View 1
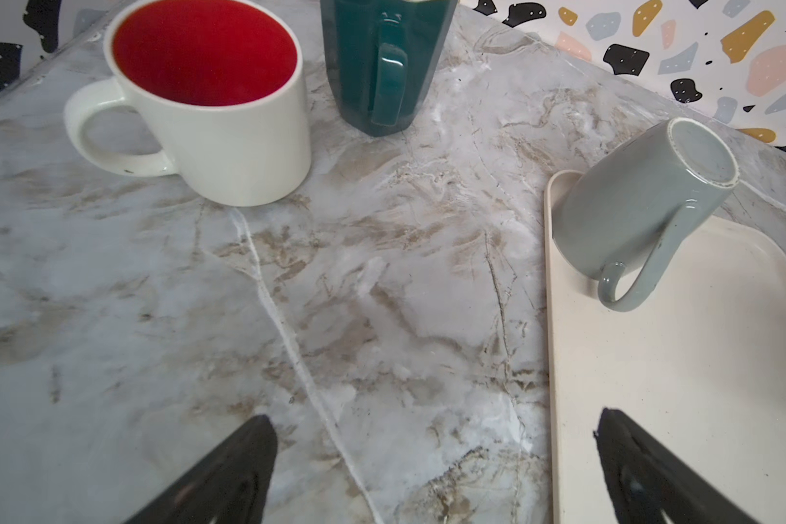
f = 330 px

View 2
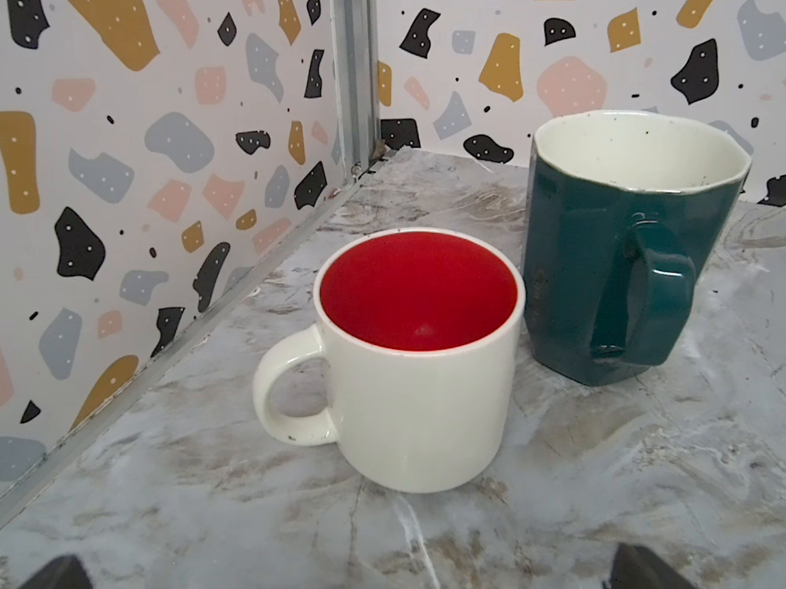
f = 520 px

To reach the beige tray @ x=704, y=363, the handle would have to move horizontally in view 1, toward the right.
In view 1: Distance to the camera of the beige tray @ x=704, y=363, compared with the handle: farther.
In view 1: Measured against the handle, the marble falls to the right in the image.
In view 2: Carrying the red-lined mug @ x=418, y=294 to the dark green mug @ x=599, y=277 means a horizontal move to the right in the frame.
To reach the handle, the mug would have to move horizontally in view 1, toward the left.
